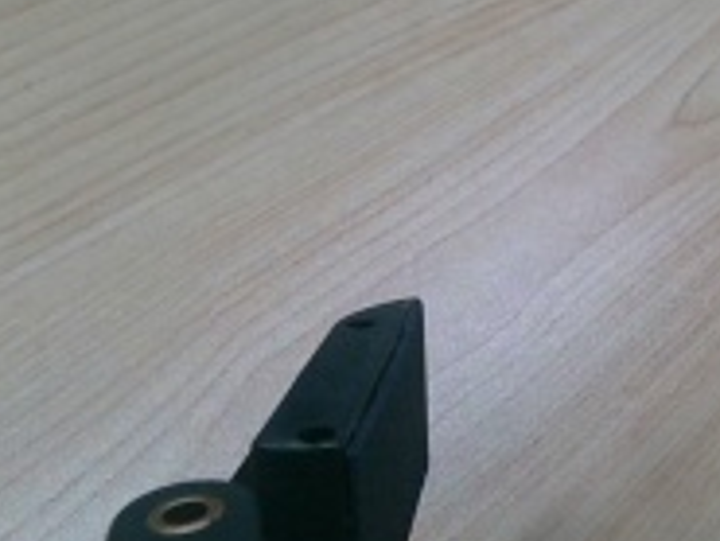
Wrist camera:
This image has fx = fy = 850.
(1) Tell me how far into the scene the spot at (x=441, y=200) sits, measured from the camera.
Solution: I'd estimate 16.9 cm.
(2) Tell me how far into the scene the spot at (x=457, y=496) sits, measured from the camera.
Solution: I'd estimate 13.1 cm.
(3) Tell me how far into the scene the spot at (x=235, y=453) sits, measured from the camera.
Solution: I'd estimate 13.7 cm.
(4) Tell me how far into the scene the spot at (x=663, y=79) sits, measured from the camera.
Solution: I'd estimate 19.1 cm.
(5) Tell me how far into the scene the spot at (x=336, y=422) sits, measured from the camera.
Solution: I'd estimate 7.6 cm.
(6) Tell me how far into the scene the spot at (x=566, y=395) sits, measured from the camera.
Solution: I'd estimate 14.1 cm.
